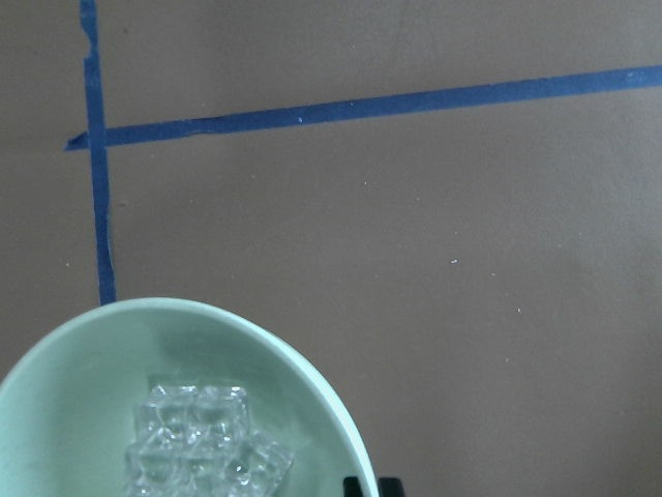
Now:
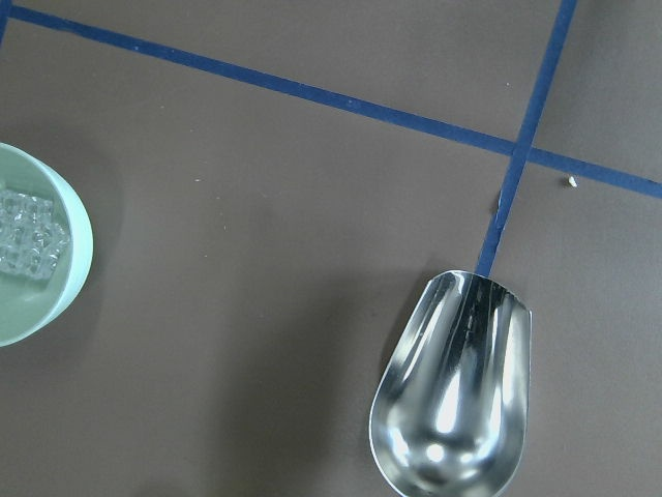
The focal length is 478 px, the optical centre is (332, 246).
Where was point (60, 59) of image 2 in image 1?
[199, 174]
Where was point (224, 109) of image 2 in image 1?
[455, 152]
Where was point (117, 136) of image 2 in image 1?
[317, 245]
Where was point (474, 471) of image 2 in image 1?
out of view
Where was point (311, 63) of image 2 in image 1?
[553, 45]
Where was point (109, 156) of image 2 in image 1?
[316, 277]
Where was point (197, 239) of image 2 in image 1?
[485, 343]
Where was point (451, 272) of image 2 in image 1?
out of view
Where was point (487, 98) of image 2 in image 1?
out of view
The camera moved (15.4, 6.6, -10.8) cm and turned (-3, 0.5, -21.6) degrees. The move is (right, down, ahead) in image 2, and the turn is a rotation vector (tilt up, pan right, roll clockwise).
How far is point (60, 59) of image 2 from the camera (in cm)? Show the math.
Match in image 1: (199, 174)
Lens distortion: small
Corrected for the turn = (199, 174) rotated by (3, -0.5, 21.6) degrees = (234, 103)
Shift in x = 234 - 60 = 174 px
Pixels from centre = 234 - 332 = -98 px
Depth = (focal length * move right - pixels from centre * move ahead) / shift = (478 * 15.4 - (-98) * (-10.8)) / 174 = (7361.2 - 1058.4) / 174 = 6302.8 / 174 = 36.2 cm
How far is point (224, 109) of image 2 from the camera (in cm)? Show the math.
Match in image 1: (455, 152)
Lens distortion: small
Corrected for the turn = (455, 152) rotated by (3, -0.5, 21.6) degrees = (483, 178)
Shift in x = 483 - 224 = 259 px
Pixels from centre = 483 - 332 = 151 px
Depth = (focal length * move right - pixels from centre * move ahead) / shift = (478 * 15.4 - 151 * (-10.8)) / 259 = (7361.2 - (-1630.8)) / 259 = 8992 / 259 = 34.7 cm
